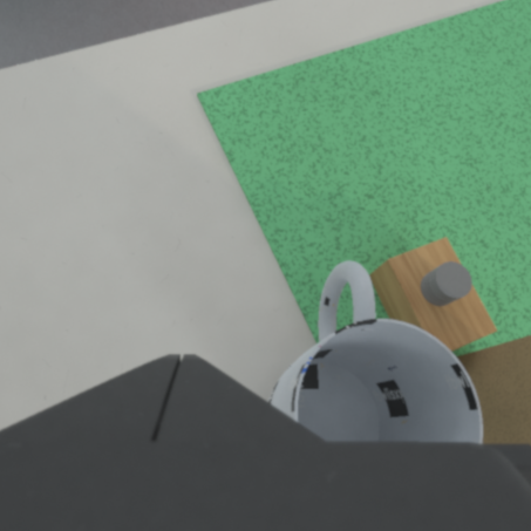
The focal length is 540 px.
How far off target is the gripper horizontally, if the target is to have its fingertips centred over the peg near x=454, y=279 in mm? 161
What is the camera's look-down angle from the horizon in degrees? 70
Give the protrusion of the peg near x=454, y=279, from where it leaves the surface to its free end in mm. 19
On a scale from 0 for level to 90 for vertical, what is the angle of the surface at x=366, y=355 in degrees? 87
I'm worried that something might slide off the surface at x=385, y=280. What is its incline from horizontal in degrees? 90
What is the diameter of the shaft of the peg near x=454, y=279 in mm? 21
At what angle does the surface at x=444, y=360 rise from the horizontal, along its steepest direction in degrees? 90
